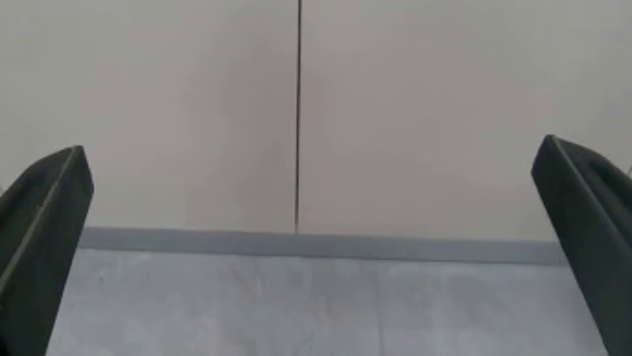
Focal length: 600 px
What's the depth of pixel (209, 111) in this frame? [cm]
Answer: 73.7 centimetres or so.
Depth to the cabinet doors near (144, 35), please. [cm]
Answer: The depth is 66.3 centimetres.
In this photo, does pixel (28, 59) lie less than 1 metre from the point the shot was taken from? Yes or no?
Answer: yes
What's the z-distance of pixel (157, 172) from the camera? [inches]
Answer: Looks like 31.6 inches.
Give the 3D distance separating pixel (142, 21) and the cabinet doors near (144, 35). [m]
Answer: Roughly 0.018 metres in a straight line.
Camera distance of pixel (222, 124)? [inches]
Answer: I'd estimate 29.6 inches.
